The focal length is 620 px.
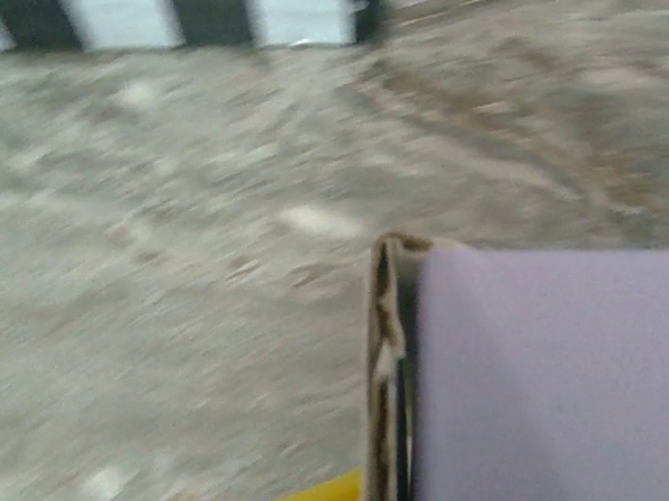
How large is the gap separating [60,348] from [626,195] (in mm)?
216

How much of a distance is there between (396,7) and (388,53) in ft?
0.121

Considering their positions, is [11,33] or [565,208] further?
[11,33]

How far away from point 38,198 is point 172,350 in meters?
0.093

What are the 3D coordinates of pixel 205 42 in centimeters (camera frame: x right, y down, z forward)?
(-6.0, -9.8, 29.9)

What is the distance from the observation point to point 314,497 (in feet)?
0.256

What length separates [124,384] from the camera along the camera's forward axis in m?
0.207

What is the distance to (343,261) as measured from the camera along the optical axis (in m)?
0.227

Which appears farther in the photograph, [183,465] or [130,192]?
[130,192]

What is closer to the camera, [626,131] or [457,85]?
[626,131]

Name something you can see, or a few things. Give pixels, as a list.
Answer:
- lavender panel (646, 440)

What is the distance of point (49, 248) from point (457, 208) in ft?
0.508

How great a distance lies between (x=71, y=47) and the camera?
0.999 ft

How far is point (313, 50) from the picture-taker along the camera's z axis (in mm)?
297

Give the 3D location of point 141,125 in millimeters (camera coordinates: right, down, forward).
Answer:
(-82, -53, 275)

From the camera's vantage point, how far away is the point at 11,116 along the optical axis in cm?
28.4

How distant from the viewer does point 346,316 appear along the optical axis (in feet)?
0.703

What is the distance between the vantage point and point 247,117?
0.897ft
